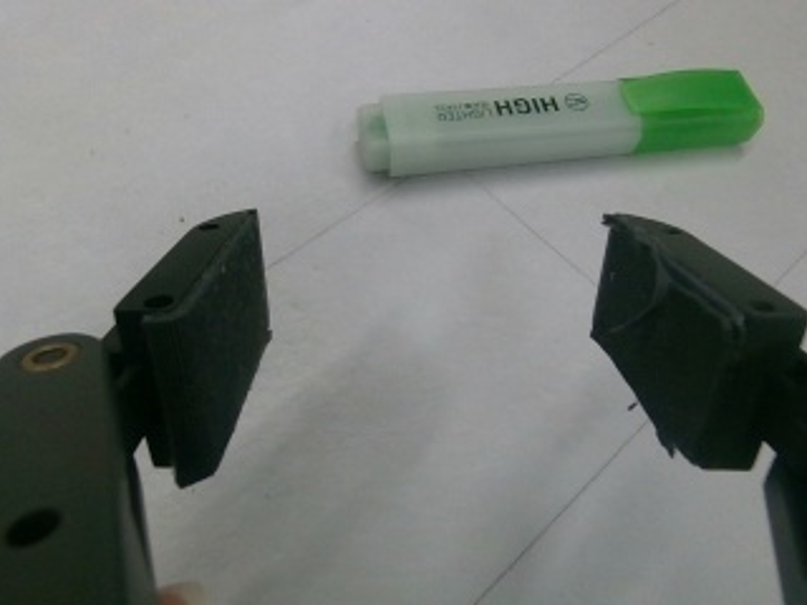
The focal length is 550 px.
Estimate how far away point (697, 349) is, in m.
0.082
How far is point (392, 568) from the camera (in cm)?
11.4
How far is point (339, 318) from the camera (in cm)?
14.2
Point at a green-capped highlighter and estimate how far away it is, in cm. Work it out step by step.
Location: (679, 109)
Opposite edges: (358, 139), (757, 102)
Size in the image = sqrt((757 - 358)**2 + (139 - 102)**2) = 401 px
Real size ~ 12.1 cm
Depth = focal length * real size / size in the image = 550 * 12.1 / 401 = 16.6 cm
